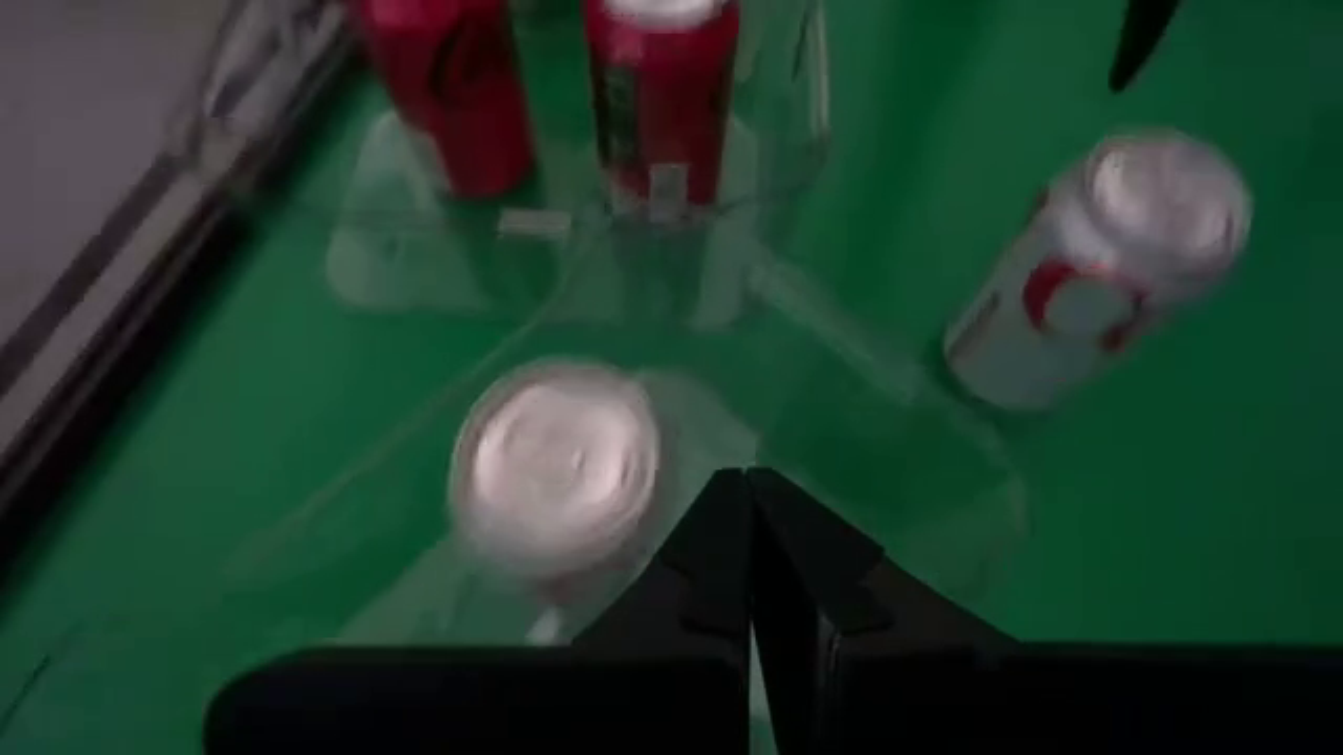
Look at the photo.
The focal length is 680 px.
Q: What's the actual width across the silver soda can at <1130, 242>, in millimetres?
A: 61 mm
